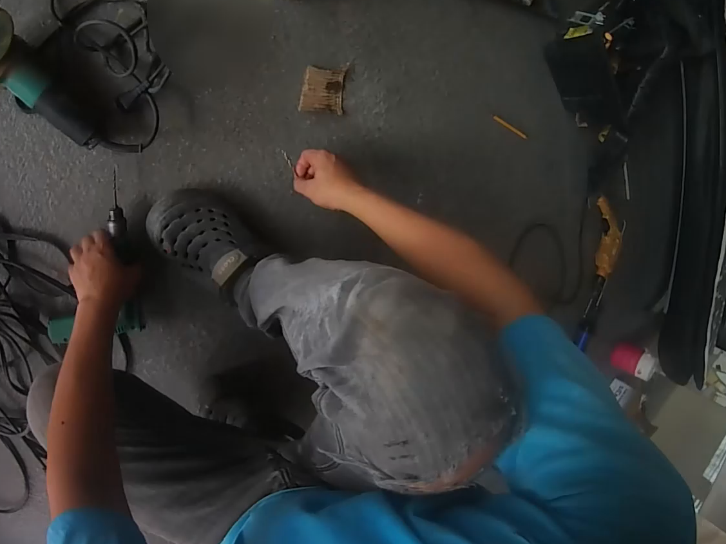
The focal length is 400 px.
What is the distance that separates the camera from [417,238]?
40.8 centimetres

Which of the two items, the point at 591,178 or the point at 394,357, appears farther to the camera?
the point at 591,178

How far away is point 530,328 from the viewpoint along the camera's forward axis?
29.0cm

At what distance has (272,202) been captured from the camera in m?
0.607

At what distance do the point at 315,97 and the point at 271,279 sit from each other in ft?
1.097

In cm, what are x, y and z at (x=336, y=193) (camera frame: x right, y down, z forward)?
(-3.2, -9.9, 49.0)

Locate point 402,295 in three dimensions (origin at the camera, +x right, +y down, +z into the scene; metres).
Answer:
(0.024, 0.014, 0.243)

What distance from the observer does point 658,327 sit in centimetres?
148.4

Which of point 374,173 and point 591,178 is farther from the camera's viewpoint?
point 591,178

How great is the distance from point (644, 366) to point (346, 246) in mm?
1427

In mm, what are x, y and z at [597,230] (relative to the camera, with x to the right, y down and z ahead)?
(756, -132, 1100)

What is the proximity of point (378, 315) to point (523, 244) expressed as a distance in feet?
2.689

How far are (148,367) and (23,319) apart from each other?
23.3 cm

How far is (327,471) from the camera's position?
365 mm

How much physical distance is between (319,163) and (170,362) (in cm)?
41.0

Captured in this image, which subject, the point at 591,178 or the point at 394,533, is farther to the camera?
the point at 591,178

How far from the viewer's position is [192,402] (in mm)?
632

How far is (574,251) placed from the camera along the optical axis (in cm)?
106.5

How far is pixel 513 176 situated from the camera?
0.855 meters

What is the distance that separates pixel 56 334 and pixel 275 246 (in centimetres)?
38.2

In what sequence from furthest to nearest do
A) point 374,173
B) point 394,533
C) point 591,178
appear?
point 591,178, point 374,173, point 394,533

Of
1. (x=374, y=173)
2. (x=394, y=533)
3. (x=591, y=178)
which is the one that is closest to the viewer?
(x=394, y=533)

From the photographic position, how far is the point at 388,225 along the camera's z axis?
1.444 ft
